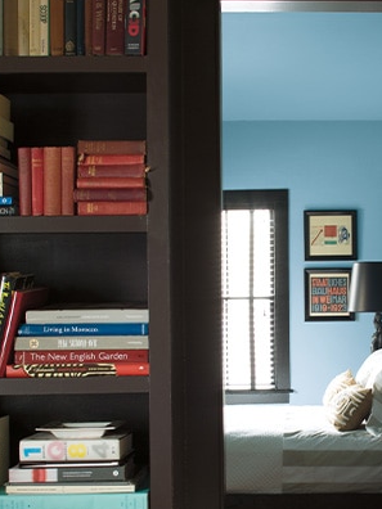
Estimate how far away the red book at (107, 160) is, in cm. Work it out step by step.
Opposite edges: (78, 160), (145, 160)
Physical size ~ 15.4 cm
Apparent size = 145 - 78 = 67 px
Focal length ~ 830 px
Distance = focal length * physical size / apparent size = 830 * 15.4 / 67 = 190.8 cm
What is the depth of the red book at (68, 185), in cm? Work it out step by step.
Opposite edges: (68, 146), (68, 215)
Physical size ~ 16.2 cm
Apparent size = 215 - 146 = 69 px
Distance = focal length * physical size / apparent size = 830 * 16.2 / 69 = 194.9 cm
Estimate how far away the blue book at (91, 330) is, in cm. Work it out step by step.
Opposite edges: (18, 329), (149, 329)
Physical size ~ 30.5 cm
Apparent size = 149 - 18 = 131 px
Distance = focal length * physical size / apparent size = 830 * 30.5 / 131 = 193.2 cm
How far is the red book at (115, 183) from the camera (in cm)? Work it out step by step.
Opposite edges: (75, 184), (146, 182)
Physical size ~ 16.3 cm
Apparent size = sqrt((146 - 75)**2 + (184 - 182)**2) = 71 px
Distance = focal length * physical size / apparent size = 830 * 16.3 / 71 = 190.5 cm
